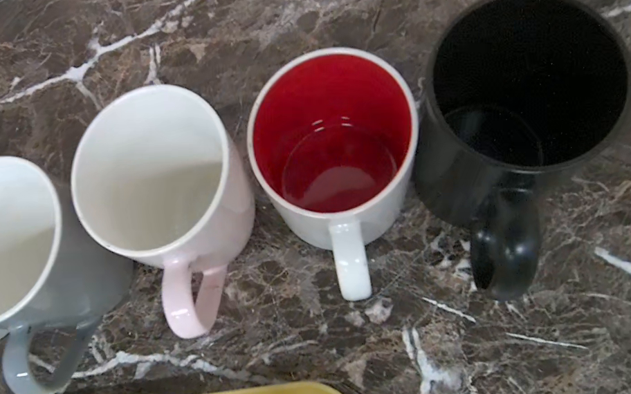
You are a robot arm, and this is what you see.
How much distance separates the camera from pixel column 90, row 314? Use a full sentence. -> The distance from the camera to pixel column 90, row 314 is 26.3 cm.
Find the depth of pixel column 592, row 298. Use a full sentence. -> The camera sees pixel column 592, row 298 at a depth of 27.5 cm.
How much distance lies between pixel column 592, row 298 and pixel column 544, row 251, point to point? Use a full sentence. -> Taking depth into account, pixel column 592, row 298 and pixel column 544, row 251 are 3.3 cm apart.
Tell me how far into the scene pixel column 19, row 101 sits, measured from the camera. Use a full sentence. -> Seen from the camera, pixel column 19, row 101 lies at a depth of 36.0 cm.
Which is further off, pixel column 494, row 16 or pixel column 544, row 251? Use a full sentence. -> For pixel column 494, row 16 versus pixel column 544, row 251, the deeper object is pixel column 544, row 251.
